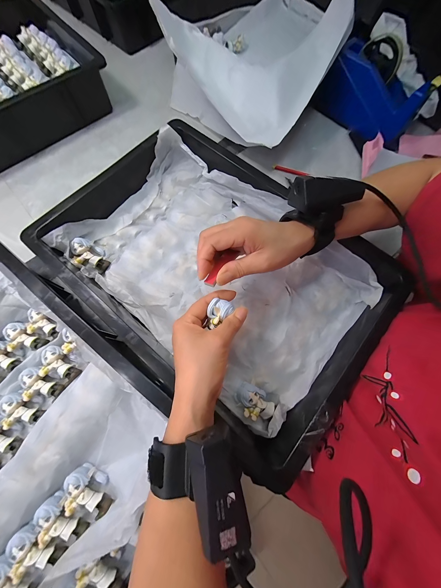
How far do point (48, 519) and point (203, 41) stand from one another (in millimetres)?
783

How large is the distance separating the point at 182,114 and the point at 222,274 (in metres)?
0.467

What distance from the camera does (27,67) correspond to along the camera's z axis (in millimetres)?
445

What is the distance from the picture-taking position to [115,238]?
35.4 centimetres

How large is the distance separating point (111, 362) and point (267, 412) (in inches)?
7.79

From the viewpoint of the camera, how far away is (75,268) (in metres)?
0.321

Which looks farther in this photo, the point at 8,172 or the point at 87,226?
the point at 8,172

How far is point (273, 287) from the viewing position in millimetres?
326

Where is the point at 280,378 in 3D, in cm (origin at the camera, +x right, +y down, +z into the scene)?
(8.5, 11.9, 29.3)

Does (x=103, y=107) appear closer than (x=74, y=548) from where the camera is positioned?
No

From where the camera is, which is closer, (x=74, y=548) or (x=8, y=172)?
(x=74, y=548)

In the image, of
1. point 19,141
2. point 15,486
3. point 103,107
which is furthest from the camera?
point 103,107

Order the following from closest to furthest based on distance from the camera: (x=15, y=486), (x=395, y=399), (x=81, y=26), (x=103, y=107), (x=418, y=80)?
(x=395, y=399), (x=15, y=486), (x=418, y=80), (x=103, y=107), (x=81, y=26)

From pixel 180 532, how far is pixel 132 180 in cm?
46.7

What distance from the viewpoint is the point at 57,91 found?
0.395 m

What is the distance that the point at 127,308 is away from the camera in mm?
331

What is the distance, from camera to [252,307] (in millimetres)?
318

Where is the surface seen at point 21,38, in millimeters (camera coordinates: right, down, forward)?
(-454, -582, 476)

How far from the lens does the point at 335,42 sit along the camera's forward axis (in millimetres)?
345

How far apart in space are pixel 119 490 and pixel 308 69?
0.745 m

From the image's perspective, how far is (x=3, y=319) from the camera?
0.305 m

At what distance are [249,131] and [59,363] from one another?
0.485 meters

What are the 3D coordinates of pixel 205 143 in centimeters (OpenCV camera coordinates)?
(-2.5, -24.7, 34.3)
